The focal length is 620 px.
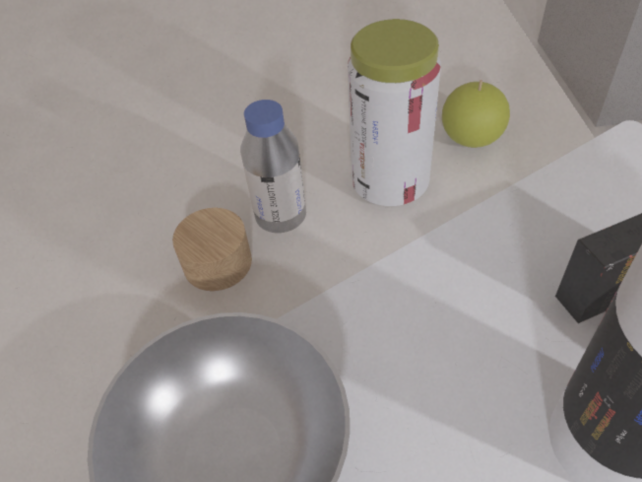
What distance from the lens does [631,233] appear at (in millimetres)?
432

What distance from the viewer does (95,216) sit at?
1.888ft

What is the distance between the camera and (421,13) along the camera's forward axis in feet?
2.485

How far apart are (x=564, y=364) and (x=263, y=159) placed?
0.272 meters

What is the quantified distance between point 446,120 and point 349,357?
24.9cm

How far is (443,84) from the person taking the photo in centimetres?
66.6

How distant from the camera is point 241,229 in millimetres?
502

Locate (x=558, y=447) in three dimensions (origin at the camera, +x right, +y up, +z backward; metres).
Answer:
(0.154, -0.134, -0.401)

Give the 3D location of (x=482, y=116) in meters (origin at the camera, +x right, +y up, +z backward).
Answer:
(0.146, 0.112, -0.557)

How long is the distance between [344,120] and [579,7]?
53.80 inches

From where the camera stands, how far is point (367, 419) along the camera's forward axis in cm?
43.3

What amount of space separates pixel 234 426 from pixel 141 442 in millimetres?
63

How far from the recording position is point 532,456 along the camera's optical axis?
0.410 metres

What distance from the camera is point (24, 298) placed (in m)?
0.520

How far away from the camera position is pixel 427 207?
55.6cm

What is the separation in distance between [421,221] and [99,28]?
51.1cm

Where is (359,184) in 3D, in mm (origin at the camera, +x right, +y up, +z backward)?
(35, 50, -551)

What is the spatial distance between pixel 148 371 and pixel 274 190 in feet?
0.571
